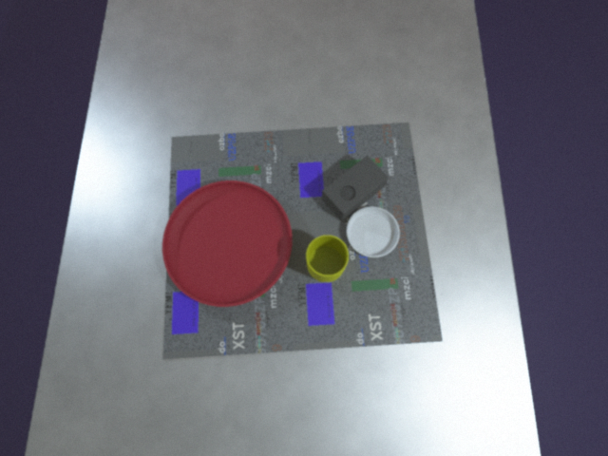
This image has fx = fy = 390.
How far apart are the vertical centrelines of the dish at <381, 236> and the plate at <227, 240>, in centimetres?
19.7 cm

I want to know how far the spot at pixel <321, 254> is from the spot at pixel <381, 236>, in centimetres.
8.6 cm

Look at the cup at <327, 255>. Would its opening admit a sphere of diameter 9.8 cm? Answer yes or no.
no

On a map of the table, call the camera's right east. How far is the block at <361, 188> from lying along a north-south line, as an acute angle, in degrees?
53 deg

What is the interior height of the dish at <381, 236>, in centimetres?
1.2 cm

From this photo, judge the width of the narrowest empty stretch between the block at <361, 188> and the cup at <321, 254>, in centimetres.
3.8 cm

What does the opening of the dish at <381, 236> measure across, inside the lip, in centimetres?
6.8 cm

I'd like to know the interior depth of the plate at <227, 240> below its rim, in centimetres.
1.4 cm

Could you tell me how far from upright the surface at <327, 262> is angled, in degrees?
90 deg

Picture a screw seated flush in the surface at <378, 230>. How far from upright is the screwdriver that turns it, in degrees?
0 deg

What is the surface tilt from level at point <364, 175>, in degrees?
0 deg

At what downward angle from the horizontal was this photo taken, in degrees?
73 deg

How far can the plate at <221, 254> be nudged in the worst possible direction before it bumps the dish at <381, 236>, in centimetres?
7.4 cm

